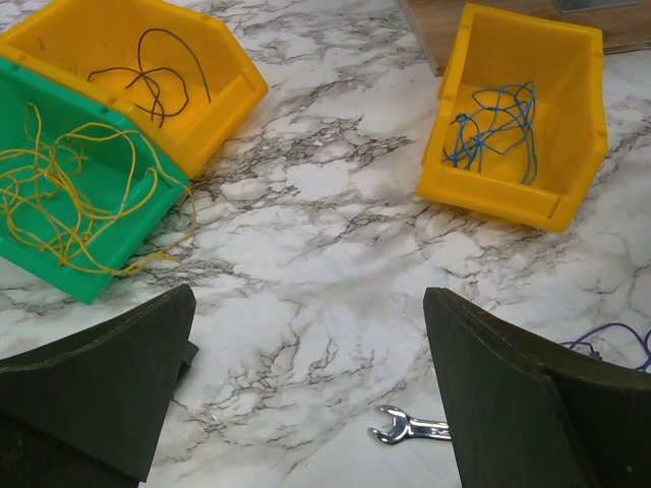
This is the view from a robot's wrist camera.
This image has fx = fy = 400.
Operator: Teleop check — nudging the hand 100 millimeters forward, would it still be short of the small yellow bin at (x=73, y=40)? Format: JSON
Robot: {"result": true}
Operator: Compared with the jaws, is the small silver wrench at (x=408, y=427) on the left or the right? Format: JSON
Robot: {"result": "right"}
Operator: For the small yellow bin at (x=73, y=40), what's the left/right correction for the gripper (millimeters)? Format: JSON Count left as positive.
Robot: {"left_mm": 223}
